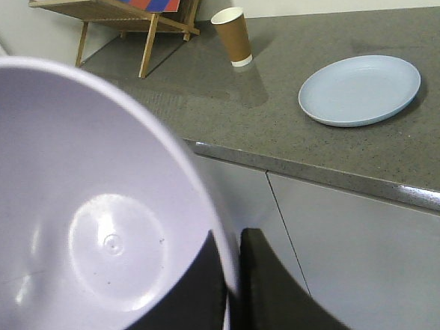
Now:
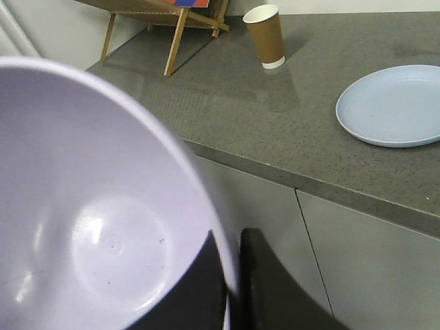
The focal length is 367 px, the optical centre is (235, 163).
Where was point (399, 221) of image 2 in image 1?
[357, 191]
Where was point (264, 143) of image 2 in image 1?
[236, 132]
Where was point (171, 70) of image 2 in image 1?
[146, 72]
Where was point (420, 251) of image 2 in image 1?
[377, 217]
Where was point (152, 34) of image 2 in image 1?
[124, 40]
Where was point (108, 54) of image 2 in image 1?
[82, 61]
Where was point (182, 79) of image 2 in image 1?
[157, 80]
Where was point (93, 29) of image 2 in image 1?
[67, 38]
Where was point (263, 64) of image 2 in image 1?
[232, 63]
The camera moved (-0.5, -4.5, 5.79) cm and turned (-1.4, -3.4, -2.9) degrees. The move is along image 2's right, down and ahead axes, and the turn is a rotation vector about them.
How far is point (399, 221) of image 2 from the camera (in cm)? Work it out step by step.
Match in image 1: (357, 191)
Lens distortion: small
Without the rotation = (357, 191) rotated by (1.4, 3.4, 2.9) degrees = (380, 189)
Parallax in y = 189 - 221 = -32 px
Pixels from centre = 189 - 163 = 26 px
Depth = (focal length * move down - pixels from centre * move ahead) / parallax = (367 * (-4.5) - 26 * 5.79) / (-32) = (-1651.5 - 150.54) / (-32) = -1802.04 / (-32) = 56.3 cm
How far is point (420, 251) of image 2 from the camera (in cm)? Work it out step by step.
Match in image 1: (377, 217)
Lens distortion: small
Without the rotation = (377, 217) rotated by (1.4, 3.4, 2.9) degrees = (399, 217)
Parallax in y = 217 - 251 = -34 px
Pixels from centre = 217 - 163 = 54 px
Depth = (focal length * move down - pixels from centre * move ahead) / parallax = (367 * (-4.5) - 54 * 5.79) / (-34) = (-1651.5 - 312.66) / (-34) = -1964.16 / (-34) = 57.8 cm
